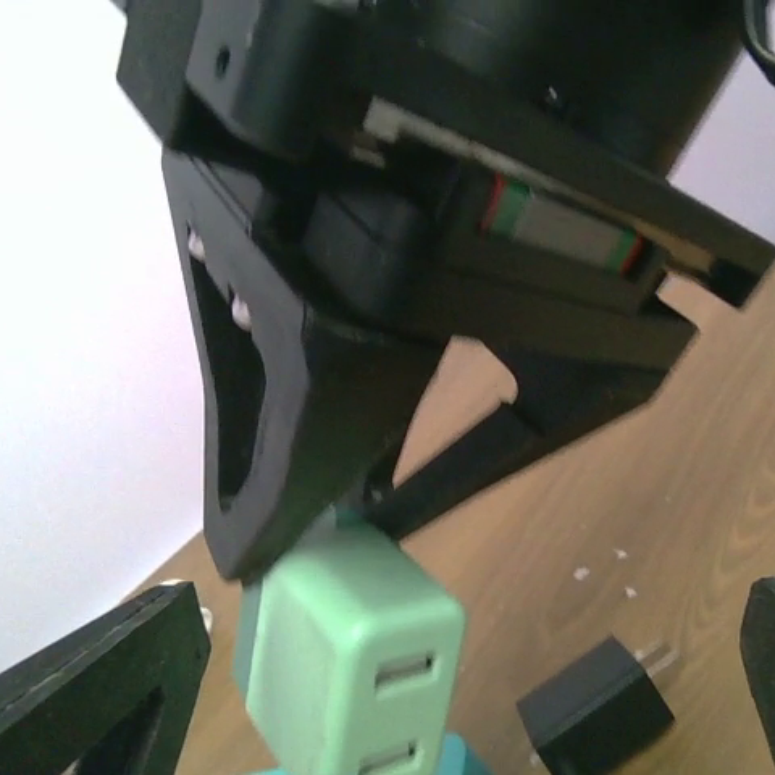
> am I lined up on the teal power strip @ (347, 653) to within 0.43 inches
No
